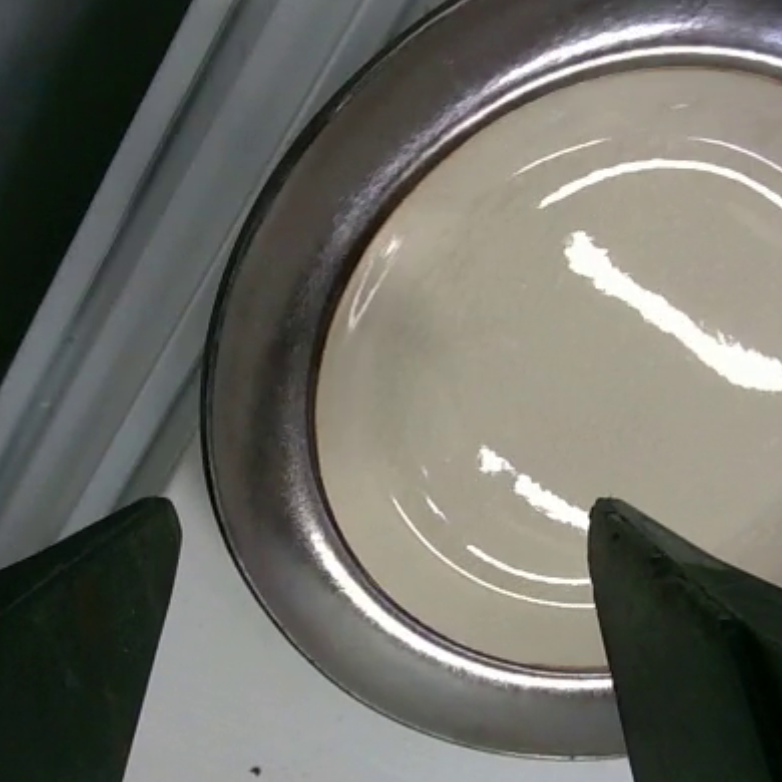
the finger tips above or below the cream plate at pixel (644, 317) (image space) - Below.
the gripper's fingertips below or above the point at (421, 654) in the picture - Above.
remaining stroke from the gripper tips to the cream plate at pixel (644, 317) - 3 inches.
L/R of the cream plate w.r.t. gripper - Right.
